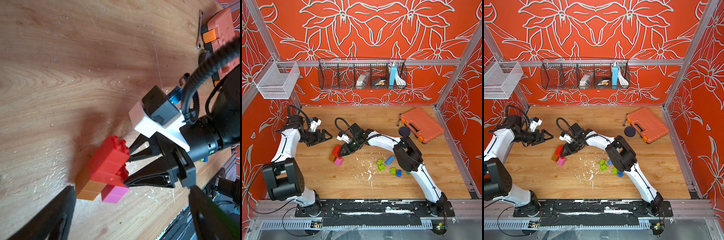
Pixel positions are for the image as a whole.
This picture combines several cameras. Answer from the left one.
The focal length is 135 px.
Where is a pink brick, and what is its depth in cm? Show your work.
Position in the image: (113, 193)
Edge pixels: (101, 193), (124, 195)
Apparent size = √((124 - 101)² + (195 - 193)²) = 23 px
Real size ≈ 4.0 cm
Distance = focal length · real size / apparent size = 135 · 4.0 / 23 = 23.5 cm
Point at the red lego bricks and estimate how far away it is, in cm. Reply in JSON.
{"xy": [110, 162], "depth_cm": 19.5}
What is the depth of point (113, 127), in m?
0.267
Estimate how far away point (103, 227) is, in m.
0.254
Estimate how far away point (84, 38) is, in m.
0.230
